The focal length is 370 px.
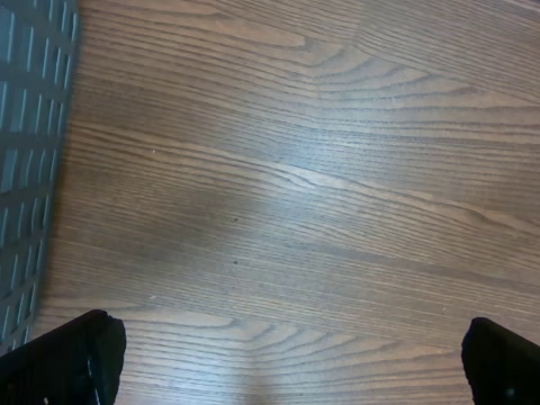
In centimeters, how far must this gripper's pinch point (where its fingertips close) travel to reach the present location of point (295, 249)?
27.4

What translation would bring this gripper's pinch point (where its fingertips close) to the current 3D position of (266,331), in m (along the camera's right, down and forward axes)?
(-0.008, 0.099, 0.281)

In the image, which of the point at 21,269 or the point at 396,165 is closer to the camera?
the point at 21,269

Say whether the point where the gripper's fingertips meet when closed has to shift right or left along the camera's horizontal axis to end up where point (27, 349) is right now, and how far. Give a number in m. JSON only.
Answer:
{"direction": "left", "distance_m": 0.051}

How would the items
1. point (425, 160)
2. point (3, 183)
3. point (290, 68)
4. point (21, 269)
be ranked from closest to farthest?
point (3, 183), point (21, 269), point (290, 68), point (425, 160)

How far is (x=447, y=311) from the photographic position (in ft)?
1.289

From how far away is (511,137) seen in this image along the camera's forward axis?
37.6 centimetres

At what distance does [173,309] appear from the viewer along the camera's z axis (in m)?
0.365

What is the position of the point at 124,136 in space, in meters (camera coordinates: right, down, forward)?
(-0.133, -0.060, 0.341)

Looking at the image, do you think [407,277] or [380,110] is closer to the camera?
[380,110]

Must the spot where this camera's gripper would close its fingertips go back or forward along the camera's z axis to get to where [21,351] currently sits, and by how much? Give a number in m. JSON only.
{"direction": "back", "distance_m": 0.023}

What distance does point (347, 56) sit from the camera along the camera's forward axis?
1.148ft

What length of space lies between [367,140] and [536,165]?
0.197m

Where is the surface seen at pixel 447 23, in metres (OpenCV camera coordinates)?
(0.178, -0.180, 0.355)

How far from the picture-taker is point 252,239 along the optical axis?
36.3 centimetres

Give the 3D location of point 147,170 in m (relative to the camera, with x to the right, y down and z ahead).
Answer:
(-0.113, -0.030, 0.346)

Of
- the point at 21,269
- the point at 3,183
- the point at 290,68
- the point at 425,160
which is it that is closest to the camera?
the point at 3,183

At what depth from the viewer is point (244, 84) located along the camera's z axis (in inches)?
13.57

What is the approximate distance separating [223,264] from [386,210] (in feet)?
0.573

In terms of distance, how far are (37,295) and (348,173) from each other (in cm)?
31.1

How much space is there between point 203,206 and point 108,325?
10.30 inches

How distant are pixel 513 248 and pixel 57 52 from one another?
47.2cm

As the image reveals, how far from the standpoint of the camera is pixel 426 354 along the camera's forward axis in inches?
15.65

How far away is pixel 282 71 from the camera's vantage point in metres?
0.346

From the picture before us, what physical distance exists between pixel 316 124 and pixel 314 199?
0.243ft

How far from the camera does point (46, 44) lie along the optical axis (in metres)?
0.253

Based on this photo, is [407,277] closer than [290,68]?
No
